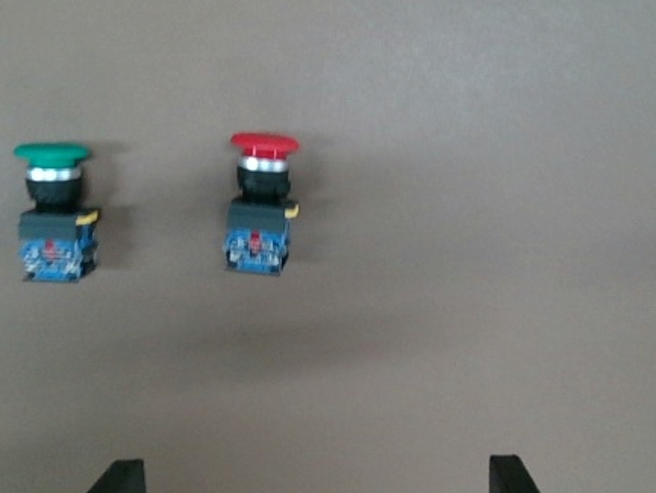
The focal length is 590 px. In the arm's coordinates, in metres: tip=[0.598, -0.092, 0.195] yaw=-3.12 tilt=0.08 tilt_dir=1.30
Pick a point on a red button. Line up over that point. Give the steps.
Red button: at (261, 205)
Going straight down, the gripper lands at: (343, 285)
Offset right in the picture ~ -0.046 m
Offset up in the picture ~ 0.054 m
Picture right, in the arm's axes = (cos(yaw), sin(yaw)) = (cos(-3.12), sin(-3.12)) = (-1.000, -0.022)
Picture up, in the arm's axes = (-sin(yaw), cos(yaw)) = (0.022, -1.000)
Move = offset right * picture right + offset up * picture up = -0.046 * (-1.000, -0.022) + 0.054 * (0.022, -1.000) = (0.047, -0.053) m
Goal = tip + move = (0.598, -0.092) + (0.047, -0.053) = (0.645, -0.145) m
Length of the move = sqrt(0.047**2 + (-0.053)**2) = 0.071 m
Already lined up (within 0.02 m)? 0.071 >= 0.02, so no
